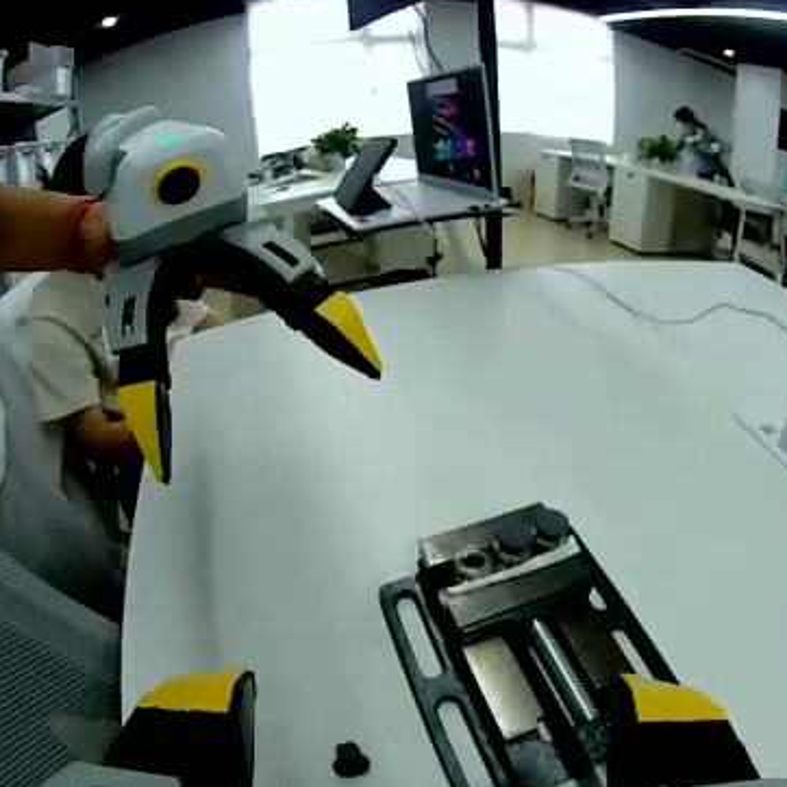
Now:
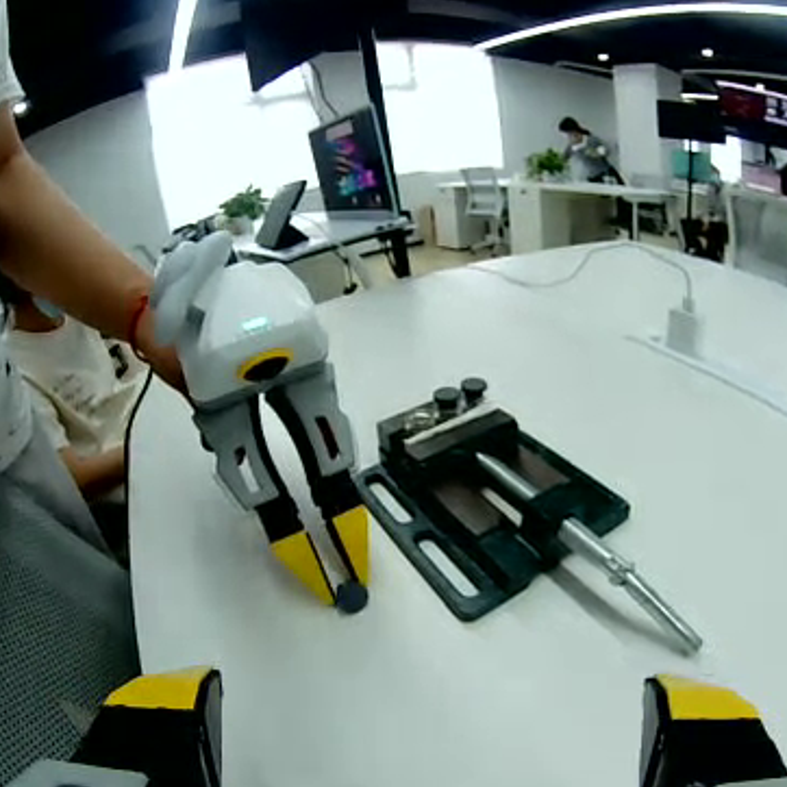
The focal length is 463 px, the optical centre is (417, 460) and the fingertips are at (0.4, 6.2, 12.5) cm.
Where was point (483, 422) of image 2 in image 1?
[552, 577]
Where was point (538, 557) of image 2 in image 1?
[563, 775]
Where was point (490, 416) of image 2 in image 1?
[562, 566]
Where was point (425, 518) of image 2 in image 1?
[454, 675]
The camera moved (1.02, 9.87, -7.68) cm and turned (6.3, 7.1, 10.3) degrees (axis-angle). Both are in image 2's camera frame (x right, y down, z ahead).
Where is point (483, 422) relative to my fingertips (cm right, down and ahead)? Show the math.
Match in image 1: (552, 577)
Lens distortion: small
Without the rotation = (552, 577) rotated by (-6.3, -7.1, -10.3) degrees = (518, 607)
Parallax in y = 607 - 422 = 185 px
Pixels from centre = 607 - 460 = 147 px
Depth = (focal length * move down - pixels from centre * move ahead) / parallax = (463 * 9.87 - 147 * (-7.68)) / 185 = (4569.81 - (-1128.96)) / 185 = 5698.77 / 185 = 30.8 cm
Right of the camera = (x - centre x) * depth / focal length = (483 - 417) * 30.8 / 463 = 4.4 cm
Down from the camera = (y - centre y) * depth / focal length = (422 - 460) * 30.8 / 463 = -2.5 cm
Offset = (right, down, depth) - fingertips = (4.4, -2.5, 30.8) - (0.4, 6.2, 12.5) = (4.0, -8.7, 18.3) cm
Between the fingers? no
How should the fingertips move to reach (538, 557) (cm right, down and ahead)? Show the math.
Match in image 1: (563, 775)
Lens distortion: too large to triangulate
Depth: about 24.2 cm
Right of the camera: about 6.6 cm
Down from the camera: about 5.3 cm
Offset = (right, down, depth) - fingertips = (6.6, 5.3, 24.2) - (0.4, 6.2, 12.5) = (6.2, -0.9, 11.7) cm
Between the fingers? no
